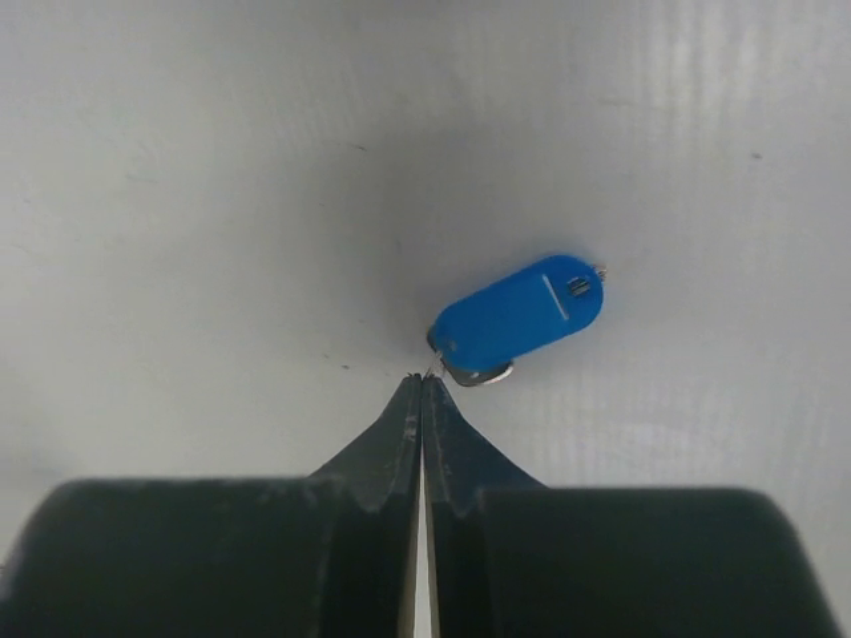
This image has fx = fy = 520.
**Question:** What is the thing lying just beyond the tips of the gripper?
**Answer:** It looks like a blue plastic key tag with a metal ring partly tucked under it.

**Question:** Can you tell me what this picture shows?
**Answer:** A dark two-fingered gripper reaches towards a blue plastic tag with a metal ring, lying on a pale grey surface with a few dark specks.

**Question:** What's the minimum gripper opening that fits around the blue key at pixel 516,317? (in centimetres) Roughly is fine.
**Answer:** 2

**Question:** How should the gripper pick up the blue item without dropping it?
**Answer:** Close the jaws gently across its narrow width, near the middle, and lift it straight up.

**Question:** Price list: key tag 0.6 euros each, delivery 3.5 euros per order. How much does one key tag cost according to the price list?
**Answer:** One key tag costs 0.6 euros.

**Question:** What is the maximum extent of the blue key at pixel 516,317? (in centimetres) Roughly is fine.
**Answer:** 5

